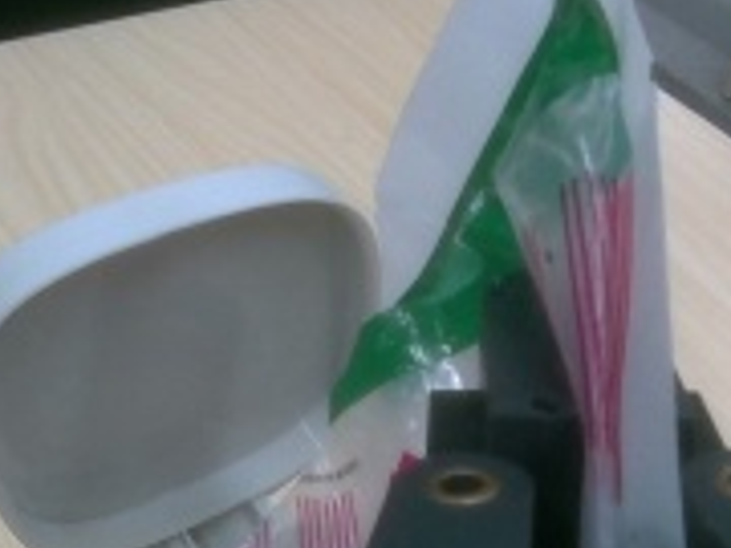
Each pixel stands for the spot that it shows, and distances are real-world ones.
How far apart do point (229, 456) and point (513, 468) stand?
4.59 inches

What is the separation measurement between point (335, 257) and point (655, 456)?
9.7cm

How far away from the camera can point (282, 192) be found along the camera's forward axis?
146mm

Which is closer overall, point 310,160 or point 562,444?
point 562,444

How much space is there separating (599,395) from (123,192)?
362mm

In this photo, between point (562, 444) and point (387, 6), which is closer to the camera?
point (562, 444)

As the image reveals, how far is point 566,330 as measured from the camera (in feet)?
0.278

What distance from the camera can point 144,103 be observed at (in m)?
0.462

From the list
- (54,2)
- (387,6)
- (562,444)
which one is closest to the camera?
(562,444)

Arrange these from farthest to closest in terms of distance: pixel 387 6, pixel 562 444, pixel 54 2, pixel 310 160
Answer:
pixel 54 2 → pixel 387 6 → pixel 310 160 → pixel 562 444

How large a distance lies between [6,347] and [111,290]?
0.016 metres

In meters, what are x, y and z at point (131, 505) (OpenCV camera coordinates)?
(-0.043, 0.044, 0.173)

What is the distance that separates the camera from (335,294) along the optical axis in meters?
0.169

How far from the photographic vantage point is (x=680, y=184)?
462 mm

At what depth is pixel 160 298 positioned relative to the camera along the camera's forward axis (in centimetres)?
14.4

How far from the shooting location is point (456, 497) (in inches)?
2.75

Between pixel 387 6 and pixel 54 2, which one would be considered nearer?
pixel 387 6

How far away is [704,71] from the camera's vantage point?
1.834 m

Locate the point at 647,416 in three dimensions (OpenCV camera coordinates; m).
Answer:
(0.024, 0.012, 0.073)

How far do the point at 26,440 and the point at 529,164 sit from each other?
96 mm

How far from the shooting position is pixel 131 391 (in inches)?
6.10

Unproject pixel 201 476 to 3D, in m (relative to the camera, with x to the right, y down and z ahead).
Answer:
(-0.031, 0.040, 0.178)

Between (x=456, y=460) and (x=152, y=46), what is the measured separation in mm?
464
